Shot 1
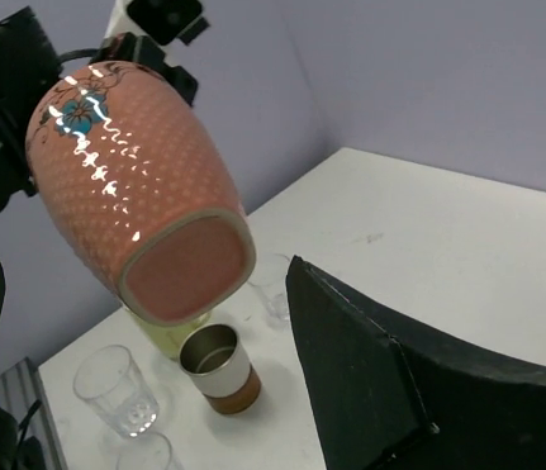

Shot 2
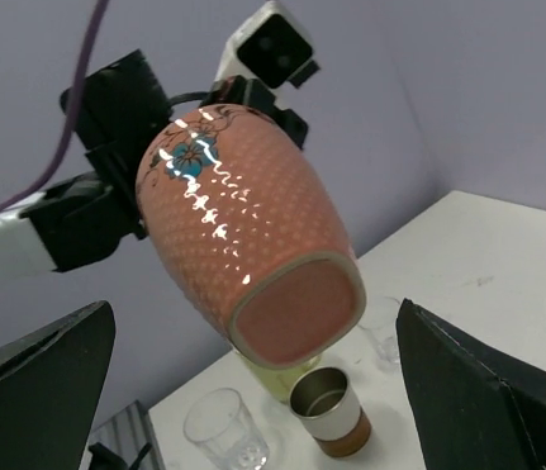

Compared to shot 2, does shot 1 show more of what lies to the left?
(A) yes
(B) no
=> (B)
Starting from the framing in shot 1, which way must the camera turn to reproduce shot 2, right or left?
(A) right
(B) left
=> (B)
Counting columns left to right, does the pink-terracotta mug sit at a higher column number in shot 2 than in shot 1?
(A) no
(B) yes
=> (B)
